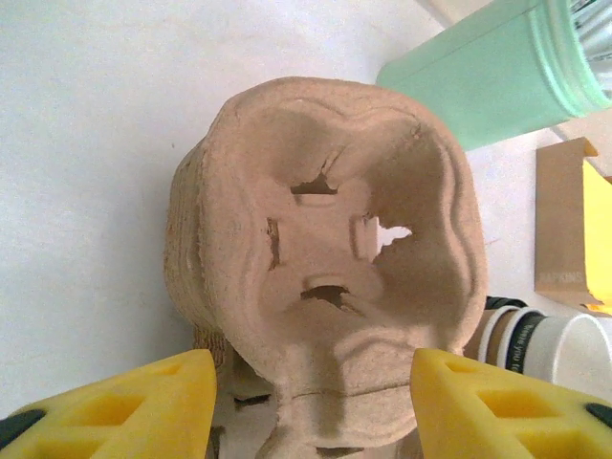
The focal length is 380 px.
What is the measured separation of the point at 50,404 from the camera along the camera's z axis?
0.066 meters

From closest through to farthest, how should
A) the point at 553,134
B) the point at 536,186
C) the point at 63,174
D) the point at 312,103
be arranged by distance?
1. the point at 312,103
2. the point at 63,174
3. the point at 536,186
4. the point at 553,134

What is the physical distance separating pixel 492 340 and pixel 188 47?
272 mm

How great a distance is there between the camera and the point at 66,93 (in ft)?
0.652

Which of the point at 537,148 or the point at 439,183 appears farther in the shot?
the point at 537,148

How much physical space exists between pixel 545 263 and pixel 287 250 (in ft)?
1.455

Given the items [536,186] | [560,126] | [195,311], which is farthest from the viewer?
[560,126]

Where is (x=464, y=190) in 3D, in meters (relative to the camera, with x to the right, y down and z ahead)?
(0.060, -0.015, 0.143)

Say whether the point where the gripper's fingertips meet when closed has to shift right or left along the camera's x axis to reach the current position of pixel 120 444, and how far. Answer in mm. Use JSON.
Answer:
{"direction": "left", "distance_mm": 29}

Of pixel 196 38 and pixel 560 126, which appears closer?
pixel 196 38

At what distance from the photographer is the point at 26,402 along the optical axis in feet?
0.572

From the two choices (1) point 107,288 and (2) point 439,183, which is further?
(1) point 107,288

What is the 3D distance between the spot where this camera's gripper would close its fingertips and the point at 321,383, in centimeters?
2.9

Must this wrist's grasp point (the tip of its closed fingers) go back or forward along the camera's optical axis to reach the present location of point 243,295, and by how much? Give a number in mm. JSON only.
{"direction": "forward", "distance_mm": 19}

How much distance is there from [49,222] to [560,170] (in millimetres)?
560

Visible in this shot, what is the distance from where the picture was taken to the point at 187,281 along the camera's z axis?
15.4cm

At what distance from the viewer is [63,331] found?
186 mm

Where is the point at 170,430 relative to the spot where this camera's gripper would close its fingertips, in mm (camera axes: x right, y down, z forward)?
(-26, 1, -27)

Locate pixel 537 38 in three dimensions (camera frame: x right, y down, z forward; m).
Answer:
(0.143, -0.117, 0.230)

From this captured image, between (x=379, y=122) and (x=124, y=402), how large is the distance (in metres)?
0.116

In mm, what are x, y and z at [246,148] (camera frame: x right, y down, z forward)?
(-20, -27, 126)

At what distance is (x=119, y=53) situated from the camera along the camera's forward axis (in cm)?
21.7

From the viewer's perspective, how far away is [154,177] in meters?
0.220

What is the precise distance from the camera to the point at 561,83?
0.233 meters

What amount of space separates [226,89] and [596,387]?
0.320 m

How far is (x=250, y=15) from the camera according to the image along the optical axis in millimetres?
273

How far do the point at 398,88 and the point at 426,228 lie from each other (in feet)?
0.683
